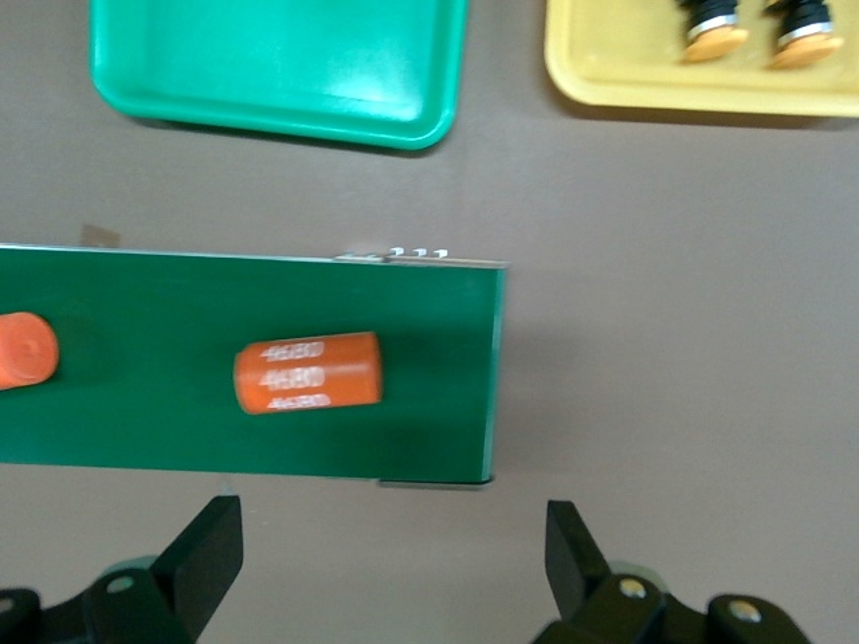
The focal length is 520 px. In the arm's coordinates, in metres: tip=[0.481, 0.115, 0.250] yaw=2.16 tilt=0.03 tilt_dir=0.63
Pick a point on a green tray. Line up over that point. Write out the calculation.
Green tray: at (153, 328)
Where the gripper would land: (413, 373)
Offset right in the image ≈ -0.171 m
Offset up in the image ≈ 0.032 m
Image right, in the arm's axes = (cos(yaw), sin(yaw)) = (cos(2.16), sin(2.16)) = (-0.556, 0.831)
Image up, in the arm's axes = (-sin(yaw), cos(yaw)) = (-0.831, -0.556)
Move = offset right × image right + offset up × image up = -0.171 × (-0.556, 0.831) + 0.032 × (-0.831, -0.556) = (0.068, -0.160) m
Target = tip + move = (0.481, 0.115) + (0.068, -0.160) = (0.549, -0.045) m
Distance to move = √(0.068² + (-0.160)²) = 0.174 m
Lined up before the move (within 0.02 m)? 0.174 ≥ 0.02, so no
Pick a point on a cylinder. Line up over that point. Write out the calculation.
Cylinder: at (326, 369)
Where the gripper would land: (413, 373)
Offset right in the image ≈ -0.049 m
Offset up in the image ≈ 0.013 m
Image right, in the arm's axes = (cos(yaw), sin(yaw)) = (cos(2.16), sin(2.16)) = (-0.556, 0.831)
Image up, in the arm's axes = (-sin(yaw), cos(yaw)) = (-0.831, -0.556)
Move = offset right × image right + offset up × image up = -0.049 × (-0.556, 0.831) + 0.013 × (-0.831, -0.556) = (0.016, -0.048) m
Target = tip + move = (0.481, 0.115) + (0.016, -0.048) = (0.497, 0.067) m
Distance to move = √(0.016² + (-0.048)²) = 0.051 m
Lined up before the move (within 0.02 m)? 0.051 ≥ 0.02, so no
